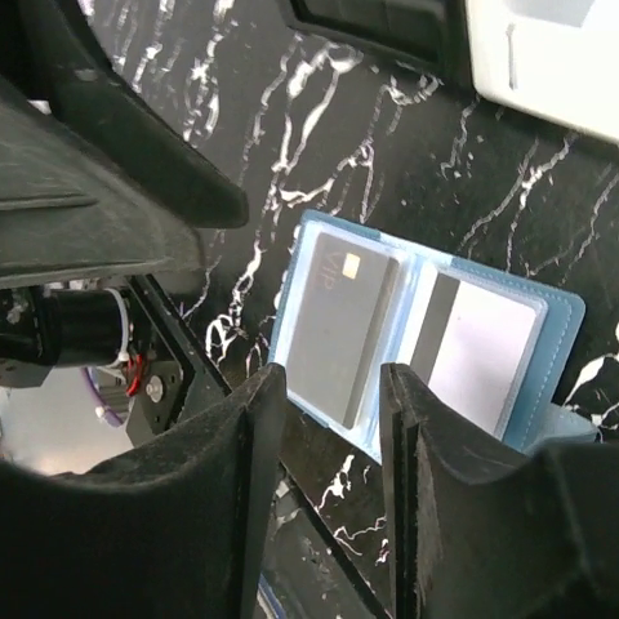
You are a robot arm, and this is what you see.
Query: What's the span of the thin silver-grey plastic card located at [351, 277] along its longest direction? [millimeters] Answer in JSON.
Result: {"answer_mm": 85}
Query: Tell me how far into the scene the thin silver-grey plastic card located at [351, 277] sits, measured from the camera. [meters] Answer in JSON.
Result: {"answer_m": 0.245}
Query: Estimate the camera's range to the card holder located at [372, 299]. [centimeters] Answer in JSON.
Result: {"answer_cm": 23.6}
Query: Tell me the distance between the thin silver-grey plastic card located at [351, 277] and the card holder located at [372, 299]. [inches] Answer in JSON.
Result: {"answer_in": 0.7}
